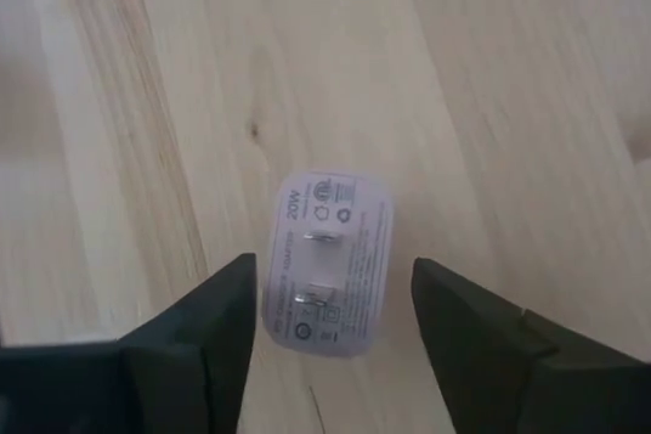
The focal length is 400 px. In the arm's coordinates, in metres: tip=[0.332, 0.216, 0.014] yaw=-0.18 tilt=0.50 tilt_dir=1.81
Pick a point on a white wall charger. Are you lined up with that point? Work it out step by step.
White wall charger: pixel (328, 282)
Going straight down, the gripper lands at: (347, 281)
Error right in the picture ≈ -0.001 m
Error up in the picture ≈ 0.002 m
Picture right, in the arm's axes = (cos(yaw), sin(yaw)) = (cos(-0.18), sin(-0.18)) = (0.984, -0.179)
Picture up, in the arm's axes = (-sin(yaw), cos(yaw)) = (0.179, 0.984)
Move = error right × picture right + error up × picture up = -0.001 × (0.984, -0.179) + 0.002 × (0.179, 0.984) = (-0.001, 0.002) m
Target = tip + move = (0.332, 0.216) + (-0.001, 0.002) = (0.331, 0.218) m
Length of the move = √((-0.001)² + 0.002²) = 0.002 m
Lined up (within 0.02 m)? 0.002 < 0.02, so yes
